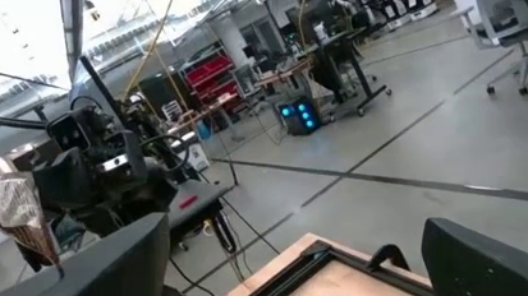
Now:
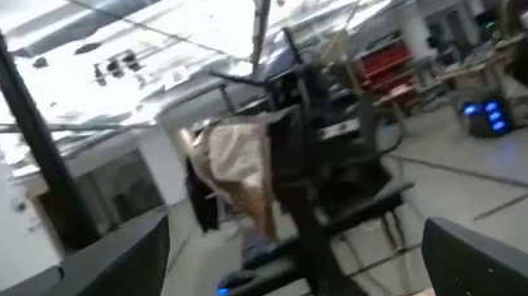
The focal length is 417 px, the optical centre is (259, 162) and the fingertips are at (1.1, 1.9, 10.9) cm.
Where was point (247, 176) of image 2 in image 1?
[29, 220]
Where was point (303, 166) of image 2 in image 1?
[88, 199]
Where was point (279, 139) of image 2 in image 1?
[63, 179]
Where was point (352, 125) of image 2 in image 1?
[123, 159]
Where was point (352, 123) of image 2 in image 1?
[122, 157]
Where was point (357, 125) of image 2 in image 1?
[126, 159]
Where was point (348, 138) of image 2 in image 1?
[124, 169]
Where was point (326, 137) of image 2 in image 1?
[107, 170]
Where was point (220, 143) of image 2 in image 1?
[0, 195]
